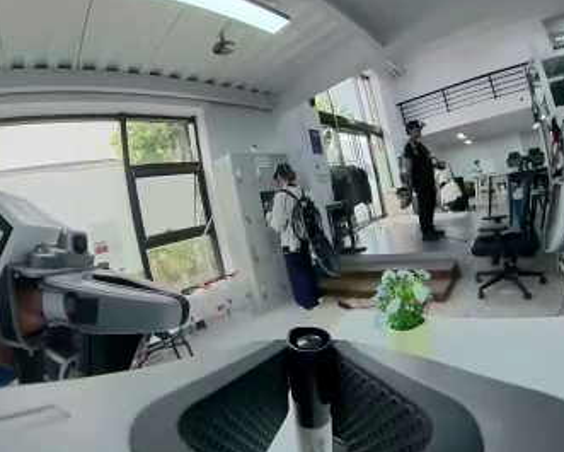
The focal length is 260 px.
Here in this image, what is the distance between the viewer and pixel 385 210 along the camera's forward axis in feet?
17.263

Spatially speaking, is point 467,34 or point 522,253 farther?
point 467,34

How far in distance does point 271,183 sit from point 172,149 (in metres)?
1.363

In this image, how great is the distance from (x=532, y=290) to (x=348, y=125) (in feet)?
13.896

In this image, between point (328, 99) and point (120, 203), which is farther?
point (328, 99)

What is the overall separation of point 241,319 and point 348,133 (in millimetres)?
3944

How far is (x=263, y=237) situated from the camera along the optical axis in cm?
302.5

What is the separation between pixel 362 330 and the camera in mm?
637

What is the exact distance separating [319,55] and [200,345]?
3539 mm

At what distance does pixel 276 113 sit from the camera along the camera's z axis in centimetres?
380.7

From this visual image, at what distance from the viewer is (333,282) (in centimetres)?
301.8

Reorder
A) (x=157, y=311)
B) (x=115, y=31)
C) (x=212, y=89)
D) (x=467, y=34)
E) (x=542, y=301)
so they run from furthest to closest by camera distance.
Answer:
(x=467, y=34)
(x=212, y=89)
(x=115, y=31)
(x=542, y=301)
(x=157, y=311)

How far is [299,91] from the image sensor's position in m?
3.417

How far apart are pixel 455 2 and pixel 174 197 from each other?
12.686 feet

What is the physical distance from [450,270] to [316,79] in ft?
9.481

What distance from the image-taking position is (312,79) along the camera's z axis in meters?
3.179

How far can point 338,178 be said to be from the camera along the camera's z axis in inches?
168.70

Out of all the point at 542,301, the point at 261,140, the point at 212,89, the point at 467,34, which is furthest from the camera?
the point at 467,34

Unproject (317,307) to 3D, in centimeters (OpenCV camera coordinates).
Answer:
(37.8, 89.4, 269.4)

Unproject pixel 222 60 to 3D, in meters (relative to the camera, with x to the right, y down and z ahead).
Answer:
(-0.720, -1.876, 2.617)

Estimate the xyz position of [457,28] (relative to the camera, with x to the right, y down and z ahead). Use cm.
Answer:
(176.5, -207.3, 186.7)

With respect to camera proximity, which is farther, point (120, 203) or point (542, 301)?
point (120, 203)

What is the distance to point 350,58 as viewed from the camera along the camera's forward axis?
2.686m
